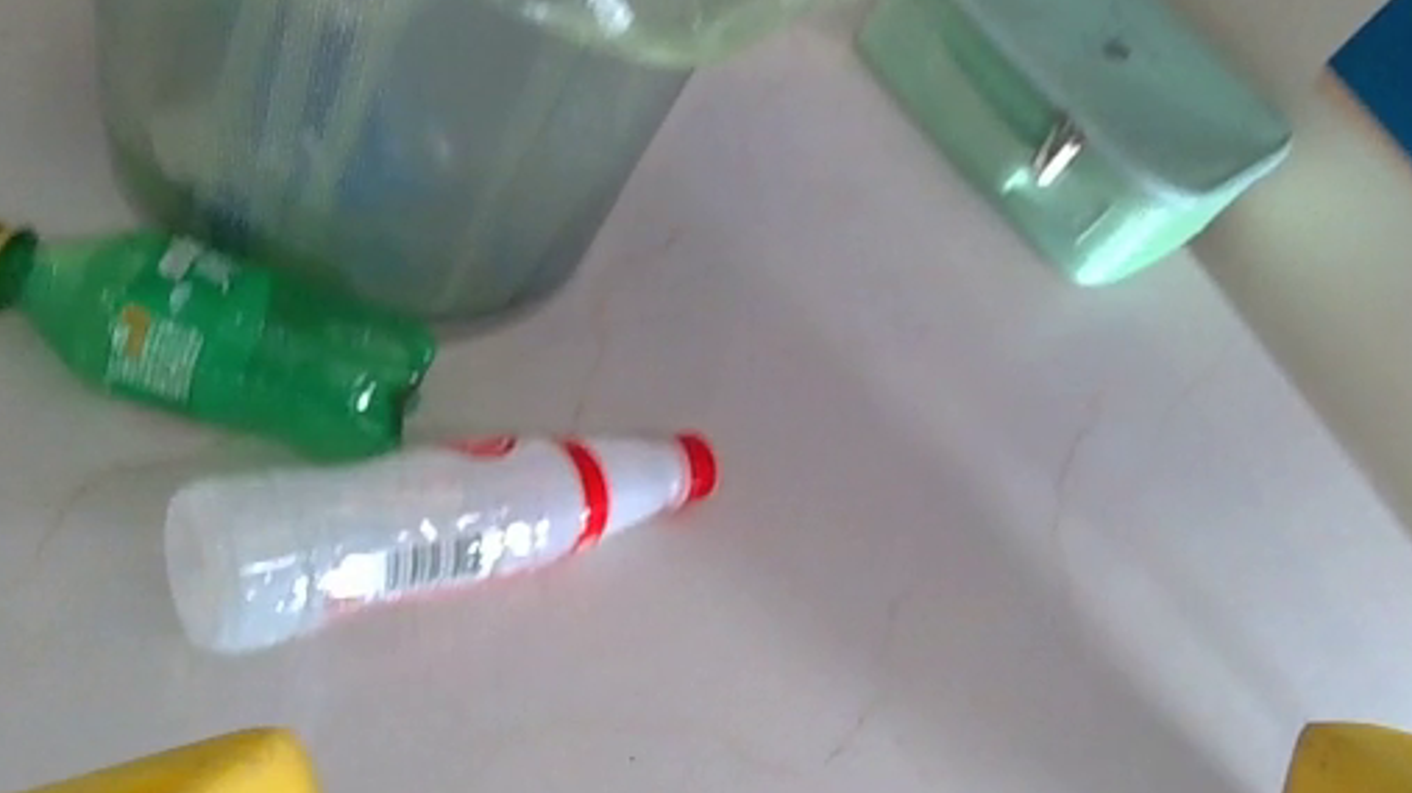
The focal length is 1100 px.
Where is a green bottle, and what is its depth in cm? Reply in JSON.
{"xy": [171, 324], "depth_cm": 36.2}
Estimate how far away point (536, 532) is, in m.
0.389
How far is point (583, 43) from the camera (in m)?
0.324
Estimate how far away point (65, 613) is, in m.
0.347
